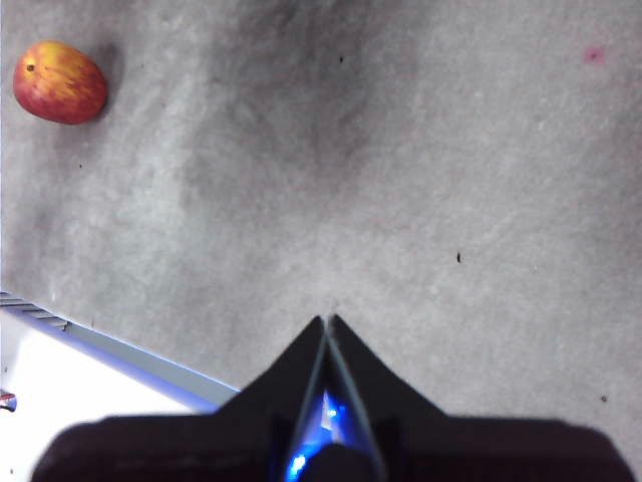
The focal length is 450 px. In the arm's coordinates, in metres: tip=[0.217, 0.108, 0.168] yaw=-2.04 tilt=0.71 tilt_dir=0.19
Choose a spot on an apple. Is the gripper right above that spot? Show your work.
Apple: at (58, 84)
Going straight down, the gripper lands at: (450, 324)
Gap right in the picture ≈ -0.324 m
Gap up in the picture ≈ 0.203 m
Picture right, in the arm's axes = (cos(yaw), sin(yaw)) = (cos(-2.04), sin(-2.04)) = (-0.452, -0.892)
Picture up, in the arm's axes = (-sin(yaw), cos(yaw)) = (0.892, -0.452)
Move = gap right · picture right + gap up · picture up = -0.324 · (-0.452, -0.892) + 0.203 · (0.892, -0.452) = (0.328, 0.197) m
New position = tip + move = (0.217, 0.108) + (0.328, 0.197) = (0.545, 0.305) m
Length of the move = √(0.328² + 0.197²) = 0.383 m
Lined up (within 0.02 m)? 0.383 ≥ 0.02, so no
